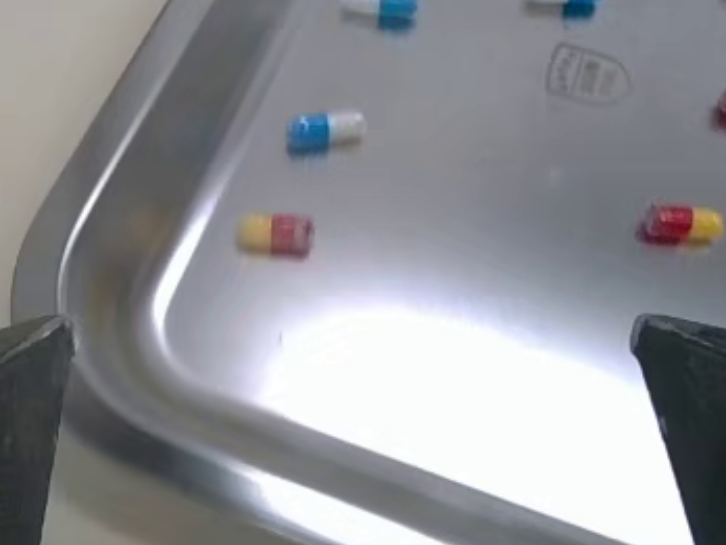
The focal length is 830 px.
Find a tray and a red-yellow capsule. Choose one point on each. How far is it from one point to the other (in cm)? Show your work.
Tray: pixel (416, 399), depth ≈ 19.4 cm
Red-yellow capsule: pixel (670, 222), depth ≈ 20.8 cm
Difference across the image ≈ 7.9 cm
Depth difference = 20.8 - 19.4 = 1.4 cm
Distance = sqrt(difference across the image^2 + depth difference^2) = sqrt(7.9^2 + 1.4^2) = 8.0 cm
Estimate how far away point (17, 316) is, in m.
0.182
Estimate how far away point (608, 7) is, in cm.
25.3
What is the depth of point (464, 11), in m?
0.254
